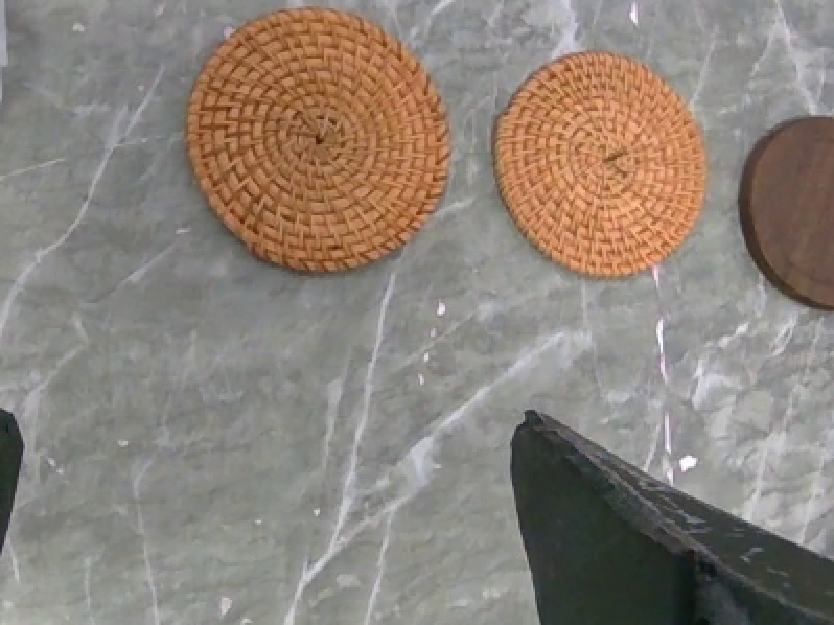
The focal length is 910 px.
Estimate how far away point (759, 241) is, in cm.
39.9
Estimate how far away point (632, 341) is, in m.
0.387
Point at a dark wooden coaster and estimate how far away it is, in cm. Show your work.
Location: (824, 189)
Endpoints: (826, 118), (826, 308)
Span in pixels = 308 - 118 = 190 px
Real span ≈ 8.9 cm
Depth = focal length × real span / span in pixels = 910 × 8.9 / 190 = 42.6 cm
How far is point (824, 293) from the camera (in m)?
0.402
